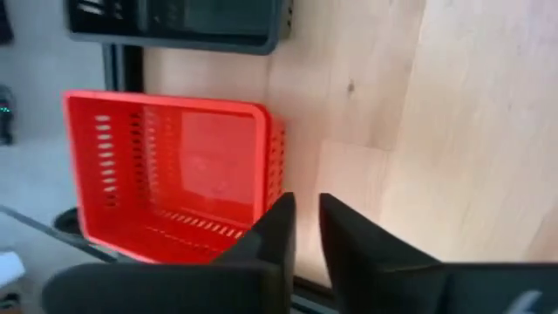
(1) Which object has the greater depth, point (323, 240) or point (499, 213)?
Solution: point (499, 213)
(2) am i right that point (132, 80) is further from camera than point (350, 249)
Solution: yep
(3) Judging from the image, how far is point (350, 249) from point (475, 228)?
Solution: 5.3 inches
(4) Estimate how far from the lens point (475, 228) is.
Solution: 6.4 inches
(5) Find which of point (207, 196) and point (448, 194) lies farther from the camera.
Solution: point (207, 196)
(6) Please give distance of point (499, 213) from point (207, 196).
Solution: 7.7 inches
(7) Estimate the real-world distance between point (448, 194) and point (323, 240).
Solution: 4.3 inches
